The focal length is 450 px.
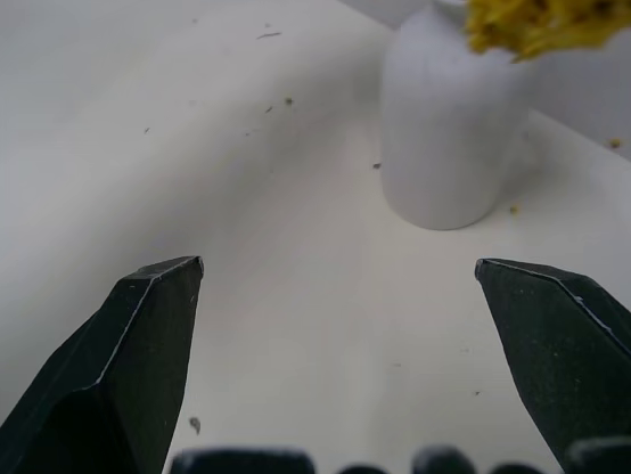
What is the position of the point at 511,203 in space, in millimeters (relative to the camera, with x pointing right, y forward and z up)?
(131, 301, 22)

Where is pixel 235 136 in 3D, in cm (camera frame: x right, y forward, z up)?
(-6.3, 34.7, 7.9)

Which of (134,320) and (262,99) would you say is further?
(262,99)

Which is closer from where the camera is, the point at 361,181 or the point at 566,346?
the point at 566,346

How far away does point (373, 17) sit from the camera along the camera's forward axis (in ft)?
1.392

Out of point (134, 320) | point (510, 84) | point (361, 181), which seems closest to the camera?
point (134, 320)

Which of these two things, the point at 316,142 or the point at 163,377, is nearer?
the point at 163,377

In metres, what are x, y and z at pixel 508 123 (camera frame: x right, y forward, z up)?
(0.099, 0.231, 0.058)

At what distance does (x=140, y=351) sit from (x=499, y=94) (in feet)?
0.669

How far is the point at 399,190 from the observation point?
10.96 inches

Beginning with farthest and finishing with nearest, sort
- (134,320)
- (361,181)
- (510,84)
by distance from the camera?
(361,181) > (510,84) > (134,320)

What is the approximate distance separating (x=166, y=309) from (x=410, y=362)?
18.8 centimetres

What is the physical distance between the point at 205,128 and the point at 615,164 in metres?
0.301

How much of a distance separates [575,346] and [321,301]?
0.198 meters

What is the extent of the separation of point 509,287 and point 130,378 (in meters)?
0.074

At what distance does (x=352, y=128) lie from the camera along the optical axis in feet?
1.135

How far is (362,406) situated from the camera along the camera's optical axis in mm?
230

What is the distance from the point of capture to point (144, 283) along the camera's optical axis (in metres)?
0.075

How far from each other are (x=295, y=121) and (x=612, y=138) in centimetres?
23.2

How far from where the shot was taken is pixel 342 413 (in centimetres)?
22.9

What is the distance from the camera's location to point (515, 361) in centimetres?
9.1

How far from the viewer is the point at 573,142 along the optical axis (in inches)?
12.80

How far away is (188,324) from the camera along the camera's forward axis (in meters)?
0.095
